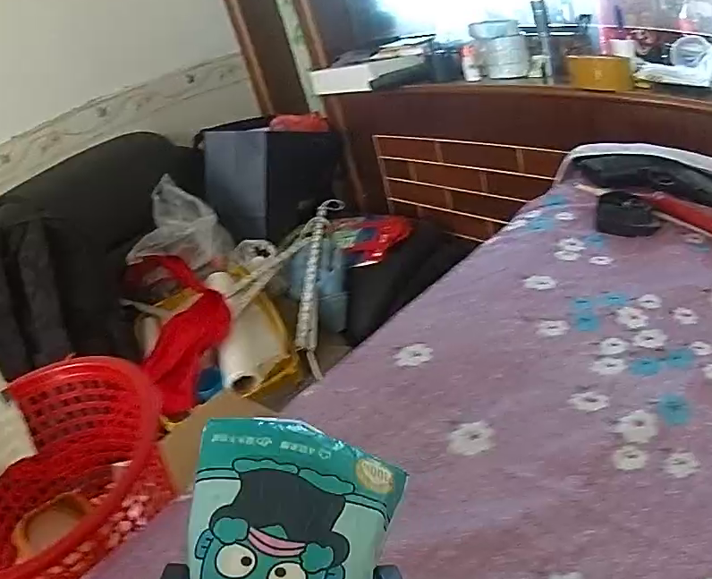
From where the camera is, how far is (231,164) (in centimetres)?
118.6

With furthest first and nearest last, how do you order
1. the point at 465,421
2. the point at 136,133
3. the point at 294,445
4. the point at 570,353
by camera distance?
the point at 136,133 > the point at 570,353 > the point at 465,421 > the point at 294,445

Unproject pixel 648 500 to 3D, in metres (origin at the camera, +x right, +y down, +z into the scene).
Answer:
(0.148, 0.091, 0.229)

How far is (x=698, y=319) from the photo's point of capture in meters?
0.353

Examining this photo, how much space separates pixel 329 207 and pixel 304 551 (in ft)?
4.071

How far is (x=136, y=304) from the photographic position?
39.87 inches

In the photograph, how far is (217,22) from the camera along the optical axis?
155.5 cm

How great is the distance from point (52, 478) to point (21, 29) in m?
1.308

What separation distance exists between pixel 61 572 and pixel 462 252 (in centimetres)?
103.0

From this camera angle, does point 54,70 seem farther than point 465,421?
Yes

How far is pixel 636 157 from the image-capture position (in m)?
0.581

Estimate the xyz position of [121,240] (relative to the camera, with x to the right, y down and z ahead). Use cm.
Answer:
(-50.3, -12.6, 113.2)

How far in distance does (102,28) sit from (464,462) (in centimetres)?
152.3

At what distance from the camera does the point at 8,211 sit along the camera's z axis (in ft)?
2.823

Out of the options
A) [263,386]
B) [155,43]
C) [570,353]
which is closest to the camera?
[570,353]

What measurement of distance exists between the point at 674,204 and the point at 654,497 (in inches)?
14.31

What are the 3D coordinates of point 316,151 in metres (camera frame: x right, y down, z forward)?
(-0.083, -0.323, 1.252)

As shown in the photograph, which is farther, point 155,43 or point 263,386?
point 155,43

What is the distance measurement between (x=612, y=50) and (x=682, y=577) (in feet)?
2.989

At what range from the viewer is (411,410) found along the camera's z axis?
31.7 cm

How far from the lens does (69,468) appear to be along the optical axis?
0.389m

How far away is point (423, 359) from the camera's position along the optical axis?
35.5 centimetres

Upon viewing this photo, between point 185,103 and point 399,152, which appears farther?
point 185,103
